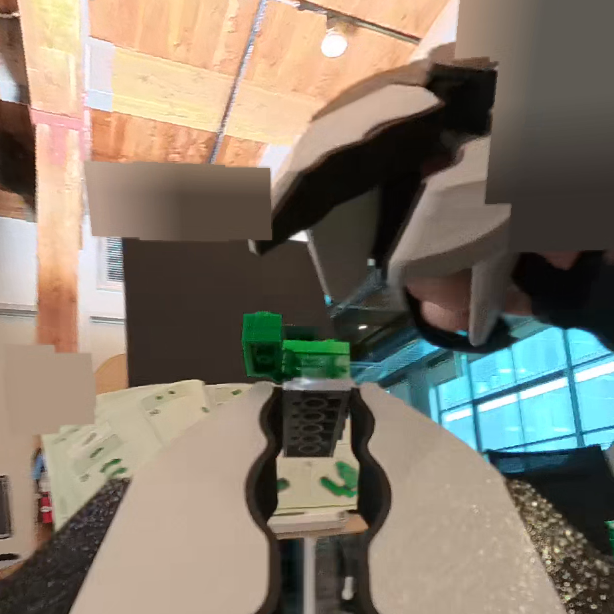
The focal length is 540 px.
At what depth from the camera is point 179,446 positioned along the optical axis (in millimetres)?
100

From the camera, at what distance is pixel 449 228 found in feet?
0.419

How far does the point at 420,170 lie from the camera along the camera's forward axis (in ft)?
0.648

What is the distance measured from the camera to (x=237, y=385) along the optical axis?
2.172 ft

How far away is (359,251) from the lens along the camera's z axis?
0.659ft

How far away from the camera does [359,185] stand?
0.172 m

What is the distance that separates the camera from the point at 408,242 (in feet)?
0.411

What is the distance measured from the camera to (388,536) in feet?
0.252
